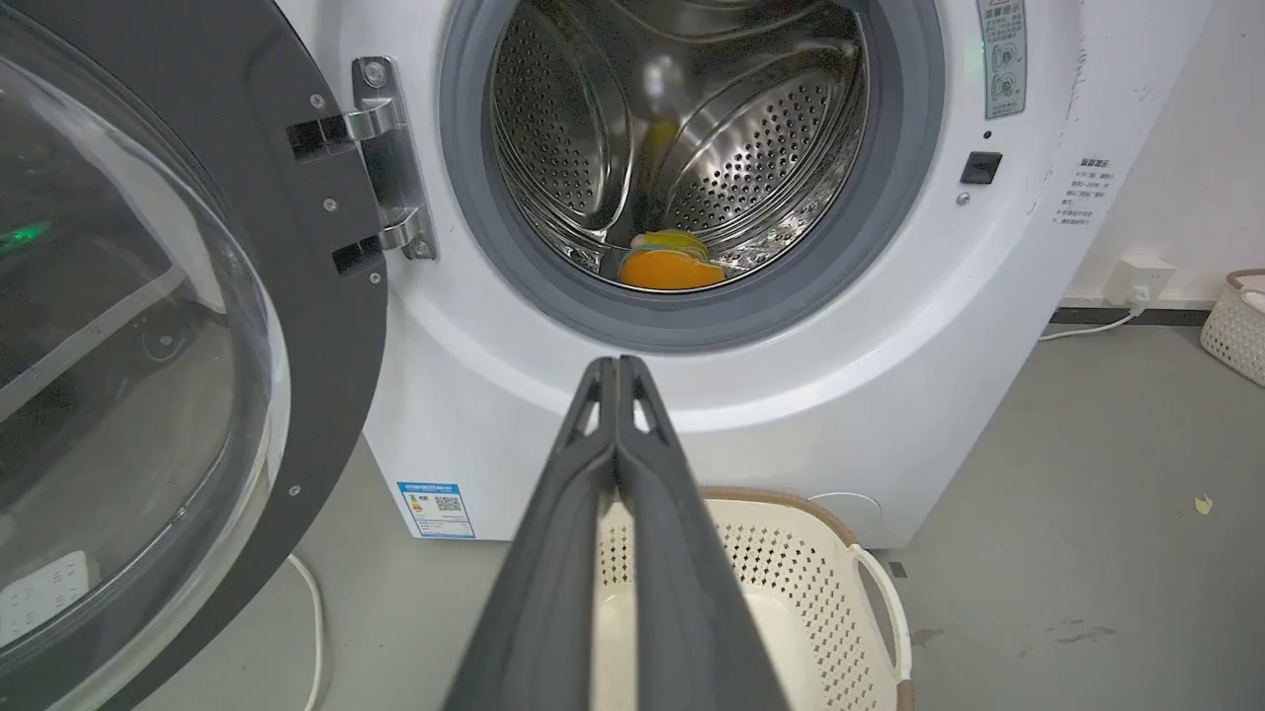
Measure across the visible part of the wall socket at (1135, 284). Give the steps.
True size ≈ 10.5 cm
Edge pixels: (1125, 305), (1150, 257)
Size in pixels = √((1150 − 1125)² + (305 − 257)²) = 54 px
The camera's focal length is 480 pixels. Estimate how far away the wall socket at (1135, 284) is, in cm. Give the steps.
Distance from the camera = focal length × true size ÷ size in pixels = 480 × 10.5 ÷ 54 = 93.3 cm
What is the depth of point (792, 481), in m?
0.504
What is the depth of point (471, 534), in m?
0.586
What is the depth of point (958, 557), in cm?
60.3
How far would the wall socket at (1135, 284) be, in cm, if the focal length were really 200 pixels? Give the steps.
Distance from the camera = focal length × true size ÷ size in pixels = 200 × 10.5 ÷ 54 = 38.9 cm
